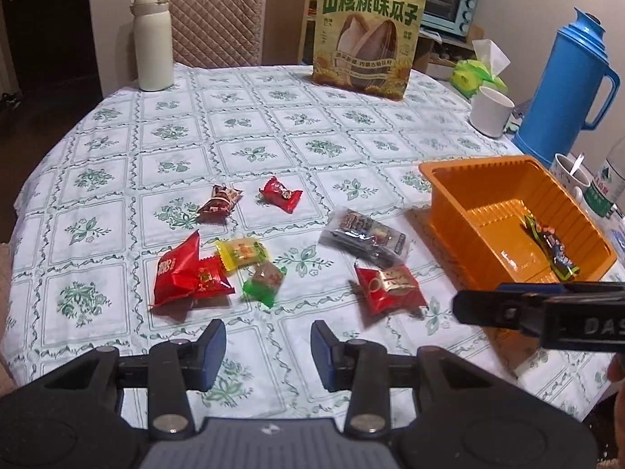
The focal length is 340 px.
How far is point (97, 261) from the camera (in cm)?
28.5
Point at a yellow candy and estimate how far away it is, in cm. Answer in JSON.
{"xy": [241, 251], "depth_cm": 29.1}
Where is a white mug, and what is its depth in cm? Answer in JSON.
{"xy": [491, 110], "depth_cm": 50.8}
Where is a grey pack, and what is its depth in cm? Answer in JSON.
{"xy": [363, 236], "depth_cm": 30.3}
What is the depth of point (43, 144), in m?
1.646
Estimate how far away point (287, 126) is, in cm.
46.8
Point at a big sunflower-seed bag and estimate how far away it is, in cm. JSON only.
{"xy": [367, 36], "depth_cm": 49.2}
